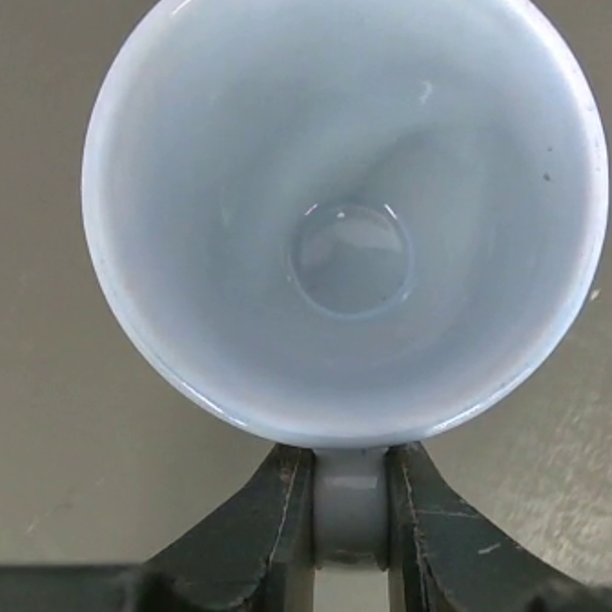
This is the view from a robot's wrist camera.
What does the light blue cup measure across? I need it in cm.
Approximately 8.1 cm.

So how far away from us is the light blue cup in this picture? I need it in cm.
Approximately 14.8 cm.

